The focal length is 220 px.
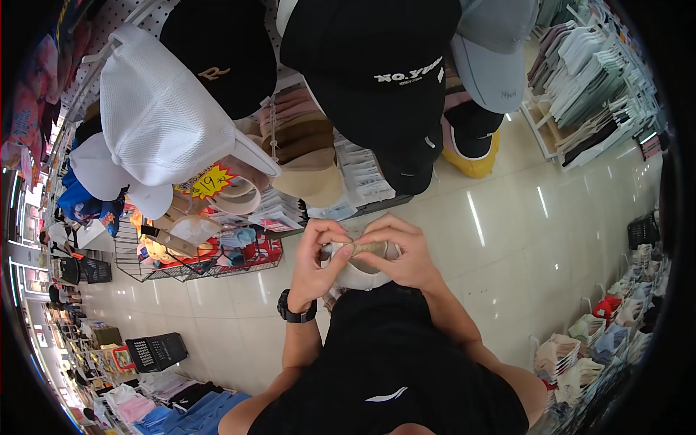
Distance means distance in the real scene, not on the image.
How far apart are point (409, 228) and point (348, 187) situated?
1.993 feet

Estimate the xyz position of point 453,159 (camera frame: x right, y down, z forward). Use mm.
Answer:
(715, -276, 1216)

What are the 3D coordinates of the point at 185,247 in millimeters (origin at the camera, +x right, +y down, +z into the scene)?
(-465, 131, 559)

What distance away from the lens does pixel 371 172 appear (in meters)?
0.774

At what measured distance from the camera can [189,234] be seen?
1.898 feet

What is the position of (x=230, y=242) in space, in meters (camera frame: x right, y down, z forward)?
(-0.455, 0.164, 0.867)

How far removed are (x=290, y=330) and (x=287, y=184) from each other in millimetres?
303

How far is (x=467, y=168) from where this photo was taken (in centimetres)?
126.0

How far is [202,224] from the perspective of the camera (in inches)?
23.54

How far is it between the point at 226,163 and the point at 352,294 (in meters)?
0.472

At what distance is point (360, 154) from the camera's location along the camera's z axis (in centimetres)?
78.7

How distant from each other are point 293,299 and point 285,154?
279 millimetres

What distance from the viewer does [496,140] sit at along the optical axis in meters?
1.060

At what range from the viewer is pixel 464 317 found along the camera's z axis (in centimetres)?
33.5

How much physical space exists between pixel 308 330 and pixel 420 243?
0.258 m

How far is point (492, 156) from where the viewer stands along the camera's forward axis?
1190mm

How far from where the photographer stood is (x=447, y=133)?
1.714ft

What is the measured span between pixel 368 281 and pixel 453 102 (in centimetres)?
44.1
